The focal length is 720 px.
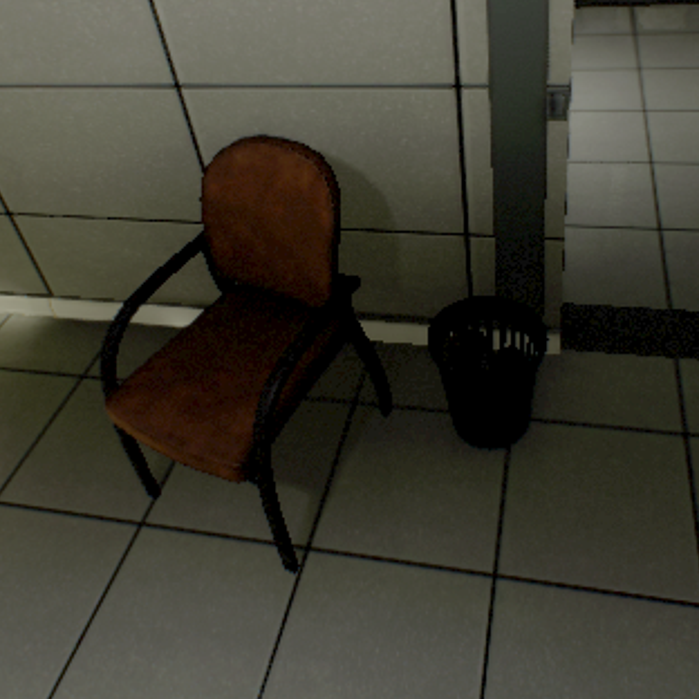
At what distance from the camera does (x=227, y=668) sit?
1.87m

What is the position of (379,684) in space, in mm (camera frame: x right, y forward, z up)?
(78, 1784, -744)

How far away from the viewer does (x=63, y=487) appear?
2.33 metres

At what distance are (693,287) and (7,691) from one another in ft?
7.70

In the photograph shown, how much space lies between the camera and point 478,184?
1.99 meters

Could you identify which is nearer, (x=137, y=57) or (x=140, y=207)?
(x=137, y=57)

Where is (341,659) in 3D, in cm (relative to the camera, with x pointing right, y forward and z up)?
(-1, 184, -71)

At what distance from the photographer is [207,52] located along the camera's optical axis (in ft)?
6.25

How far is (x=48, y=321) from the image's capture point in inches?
114

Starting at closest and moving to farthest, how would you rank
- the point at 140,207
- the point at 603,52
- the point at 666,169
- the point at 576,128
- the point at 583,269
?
1. the point at 140,207
2. the point at 583,269
3. the point at 666,169
4. the point at 576,128
5. the point at 603,52

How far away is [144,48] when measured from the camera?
1.95 metres

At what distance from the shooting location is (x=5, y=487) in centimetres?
237

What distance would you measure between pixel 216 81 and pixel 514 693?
1.71m

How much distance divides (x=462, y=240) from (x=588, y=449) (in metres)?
0.71

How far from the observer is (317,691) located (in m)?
1.80

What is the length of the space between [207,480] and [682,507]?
1343 millimetres

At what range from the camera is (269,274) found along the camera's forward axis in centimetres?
200

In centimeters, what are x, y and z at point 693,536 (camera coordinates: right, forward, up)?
(89, 188, -46)

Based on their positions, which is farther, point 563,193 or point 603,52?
point 603,52

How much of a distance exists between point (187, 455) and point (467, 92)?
3.75 feet

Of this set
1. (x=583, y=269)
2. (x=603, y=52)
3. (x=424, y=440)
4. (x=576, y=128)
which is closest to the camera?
(x=424, y=440)

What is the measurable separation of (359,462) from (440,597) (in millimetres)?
465

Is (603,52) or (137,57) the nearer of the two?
(137,57)
